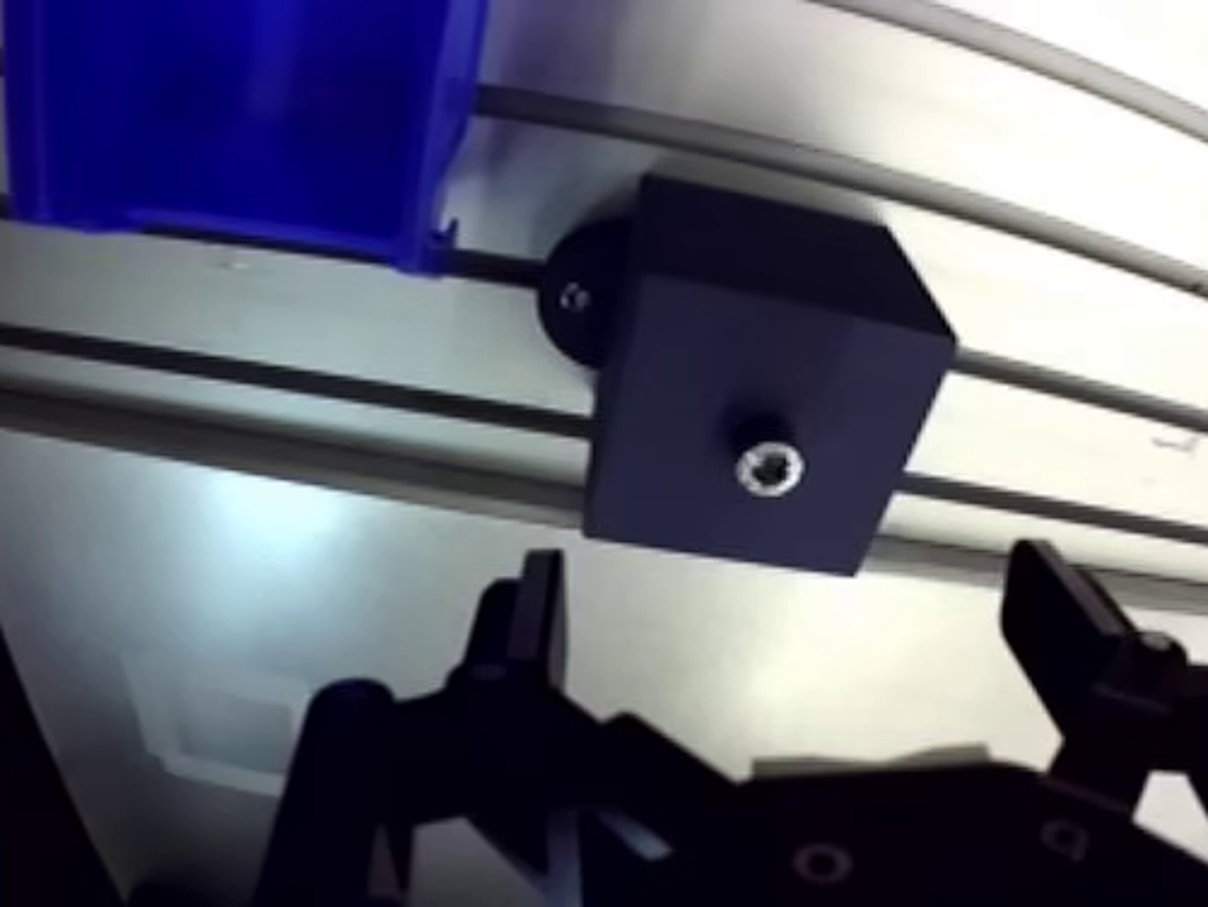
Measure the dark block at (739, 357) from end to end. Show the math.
True size ≈ 9.8 cm
Endpoints: (700, 554), (771, 199)
Size in the image = √((771 − 700)² + (554 − 199)²) = 362 px
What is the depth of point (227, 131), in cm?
23.1
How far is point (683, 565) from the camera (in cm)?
32.0
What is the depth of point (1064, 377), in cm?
29.5
